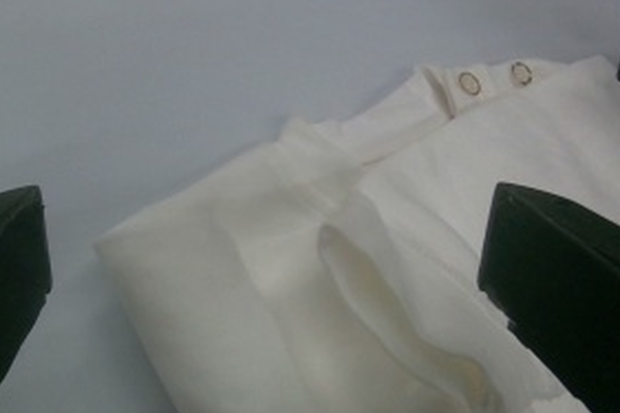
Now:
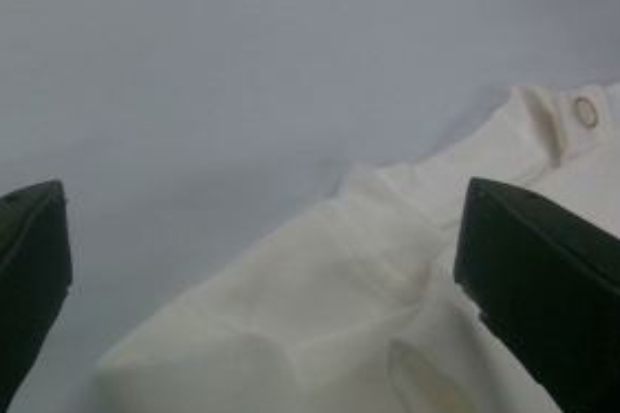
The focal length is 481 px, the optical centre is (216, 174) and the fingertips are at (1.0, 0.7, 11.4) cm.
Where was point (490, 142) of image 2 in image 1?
[401, 104]
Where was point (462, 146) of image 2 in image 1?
[378, 108]
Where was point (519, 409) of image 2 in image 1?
[413, 273]
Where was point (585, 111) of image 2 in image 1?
[469, 82]
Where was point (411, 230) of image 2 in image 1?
[335, 163]
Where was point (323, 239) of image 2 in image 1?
[266, 169]
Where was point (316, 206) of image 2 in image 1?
[262, 146]
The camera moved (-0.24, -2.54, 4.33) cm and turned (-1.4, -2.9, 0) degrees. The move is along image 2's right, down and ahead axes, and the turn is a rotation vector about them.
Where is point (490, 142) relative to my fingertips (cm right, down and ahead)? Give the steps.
Same point in image 1: (401, 104)
Lens distortion: small
Without the rotation = (401, 104) rotated by (1.4, 2.9, 0) degrees = (430, 90)
Shift in x = 430 - 490 = -60 px
Pixels from centre = 430 - 216 = 214 px
Depth = (focal length × move right - pixels from centre × move ahead) / shift = (481 × (-0.24) - 214 × 4.33) / (-60) = (-115.44 - 926.62) / (-60) = -1042.06 / (-60) = 17.4 cm
Right of the camera = (x - centre x) × depth / focal length = (490 - 216) × 17.4 / 481 = 9.9 cm
Down from the camera = (y - centre y) × depth / focal length = (142 - 174) × 17.4 / 481 = -1.2 cm
From the fingertips = (right, down, depth) - fingertips = (9.9, -1.2, 17.4) - (1.0, 0.7, 11.4) = (8.9, -1.9, 6.0) cm
Between the fingers? no
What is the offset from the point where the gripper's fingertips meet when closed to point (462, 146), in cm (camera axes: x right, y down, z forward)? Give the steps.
Same point in image 1: (378, 108)
Lens distortion: small
Without the rotation = (378, 108) rotated by (1.4, 2.9, 0) degrees = (406, 95)
Shift in x = 406 - 462 = -56 px
Pixels from centre = 406 - 216 = 190 px
Depth = (focal length × move right - pixels from centre × move ahead) / shift = (481 × (-0.24) - 190 × 4.33) / (-56) = (-115.44 - 822.7) / (-56) = -938.14 / (-56) = 16.8 cm
Right of the camera = (x - centre x) × depth / focal length = (462 - 216) × 16.8 / 481 = 8.6 cm
Down from the camera = (y - centre y) × depth / focal length = (146 - 174) × 16.8 / 481 = -1.0 cm
From the fingertips = (right, down, depth) - fingertips = (8.6, -1.0, 16.8) - (1.0, 0.7, 11.4) = (7.6, -1.7, 5.4) cm
Between the fingers? no
